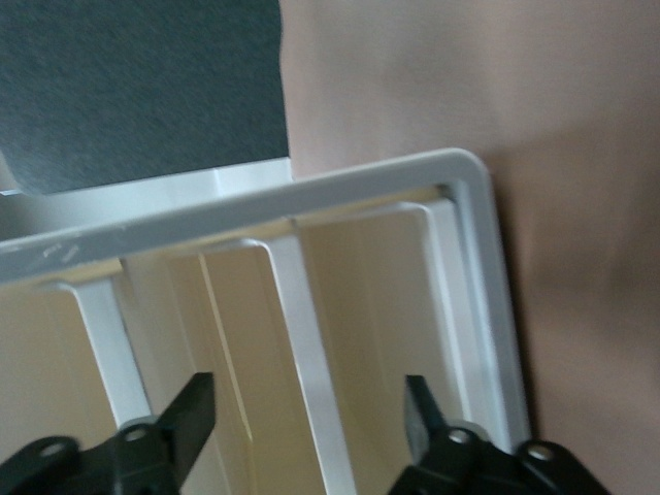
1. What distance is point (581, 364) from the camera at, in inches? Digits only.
5.8
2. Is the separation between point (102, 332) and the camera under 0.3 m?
Yes.
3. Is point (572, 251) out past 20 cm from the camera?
No.
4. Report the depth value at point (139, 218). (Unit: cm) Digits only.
13.3
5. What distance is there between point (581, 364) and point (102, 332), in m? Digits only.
0.173
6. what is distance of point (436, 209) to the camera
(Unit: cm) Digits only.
16.6
